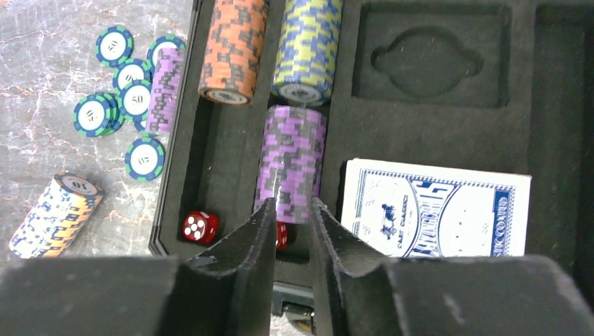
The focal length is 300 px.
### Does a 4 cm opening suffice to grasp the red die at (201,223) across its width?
Yes.

